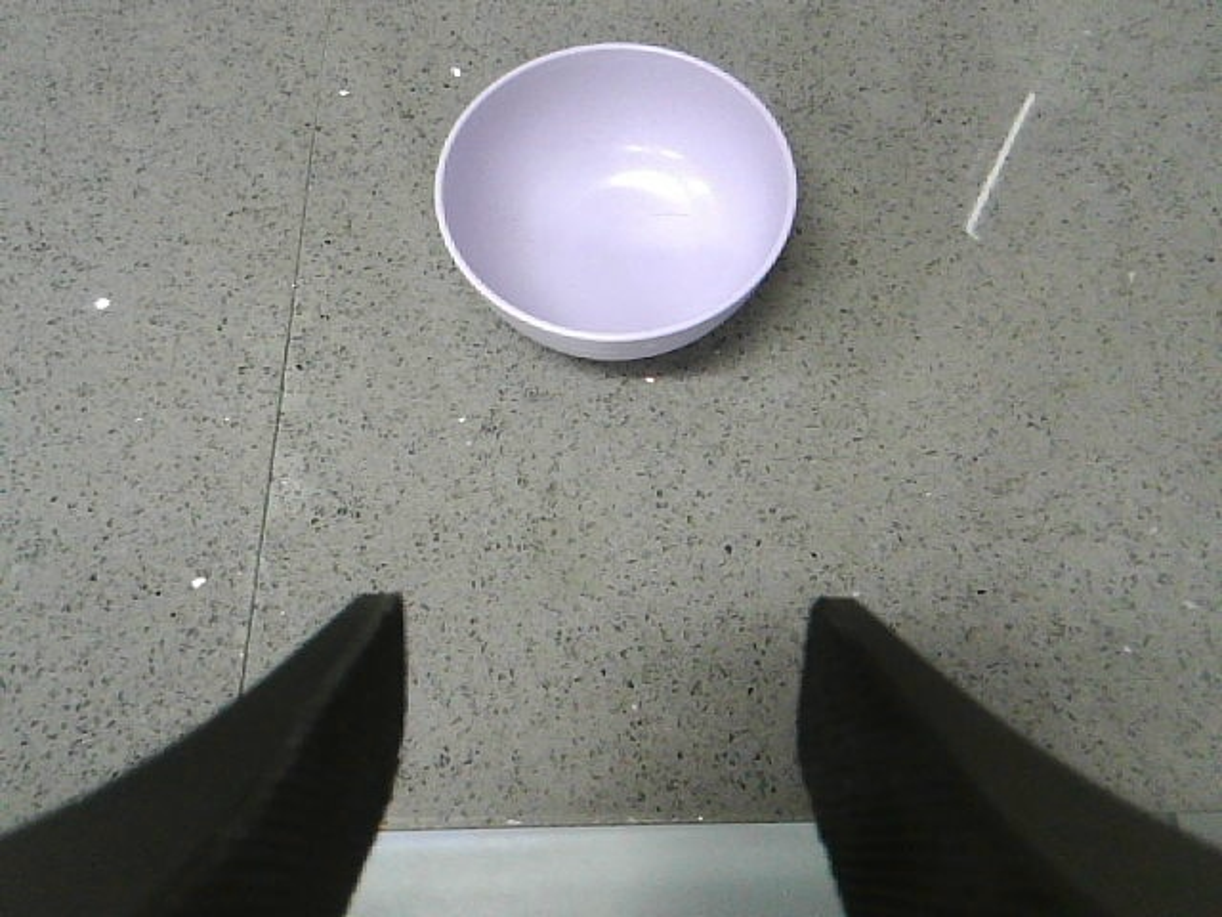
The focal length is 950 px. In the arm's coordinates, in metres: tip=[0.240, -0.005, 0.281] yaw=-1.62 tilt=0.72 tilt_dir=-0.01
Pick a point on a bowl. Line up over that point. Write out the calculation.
Bowl: pixel (617, 190)
Going straight down, the gripper lands at: (619, 738)
Gap right in the picture ≈ -0.003 m
Gap up in the picture ≈ 0.218 m
Picture right, in the arm's axes = (cos(yaw), sin(yaw)) = (cos(-1.62), sin(-1.62)) = (-0.049, -0.999)
Picture up, in the arm's axes = (-sin(yaw), cos(yaw)) = (0.999, -0.049)
Move = gap right × picture right + gap up × picture up = -0.003 × (-0.049, -0.999) + 0.218 × (0.999, -0.049) = (0.218, -0.008) m
Target = tip + move = (0.240, -0.005) + (0.218, -0.008) = (0.458, -0.013) m
Distance to move = √(0.218² + (-0.008)²) = 0.218 m
Lined up already (within 0.02 m)? 0.218 ≥ 0.02, so no
